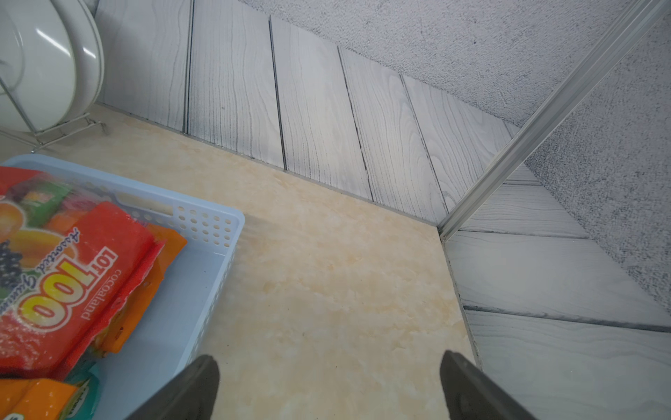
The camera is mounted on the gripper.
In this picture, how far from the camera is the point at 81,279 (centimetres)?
19.4 cm
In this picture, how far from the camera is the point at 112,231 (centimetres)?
21.6 cm
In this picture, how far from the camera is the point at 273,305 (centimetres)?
32.6 cm
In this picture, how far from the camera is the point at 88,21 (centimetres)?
31.7 cm
